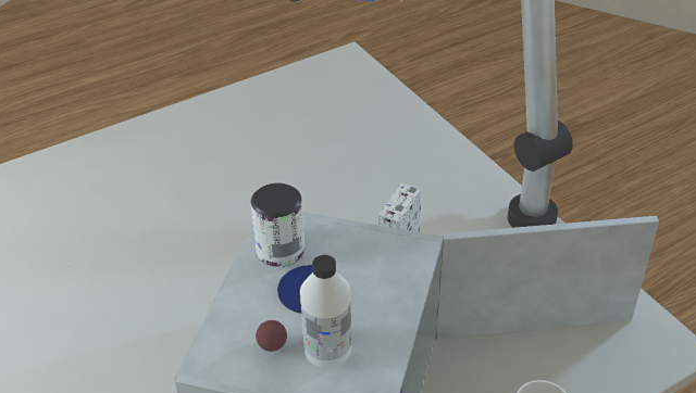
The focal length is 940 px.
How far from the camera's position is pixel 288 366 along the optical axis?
1.281 metres

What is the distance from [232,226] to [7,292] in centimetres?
42.4

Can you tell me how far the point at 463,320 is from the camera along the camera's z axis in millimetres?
1594

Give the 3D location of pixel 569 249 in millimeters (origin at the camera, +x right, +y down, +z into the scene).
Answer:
(354, 85, 1503)

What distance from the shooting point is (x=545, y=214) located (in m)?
1.800

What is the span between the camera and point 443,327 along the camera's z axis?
1.599 meters

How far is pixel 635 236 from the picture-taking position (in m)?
1.499

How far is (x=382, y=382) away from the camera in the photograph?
4.129ft

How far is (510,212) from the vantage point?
181.1cm

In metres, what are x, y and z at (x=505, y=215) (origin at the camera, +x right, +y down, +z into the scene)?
(0.310, 0.038, 1.851)

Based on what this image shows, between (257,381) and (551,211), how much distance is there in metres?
0.779

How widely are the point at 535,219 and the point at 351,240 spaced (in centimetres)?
48.2

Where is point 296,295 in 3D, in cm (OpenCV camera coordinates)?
(-7.5, 14.4, 137.1)

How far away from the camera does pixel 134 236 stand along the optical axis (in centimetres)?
182.3

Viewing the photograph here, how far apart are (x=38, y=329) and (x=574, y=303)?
0.925 m

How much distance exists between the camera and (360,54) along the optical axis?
2282mm

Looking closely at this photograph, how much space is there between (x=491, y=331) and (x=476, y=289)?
0.117 metres
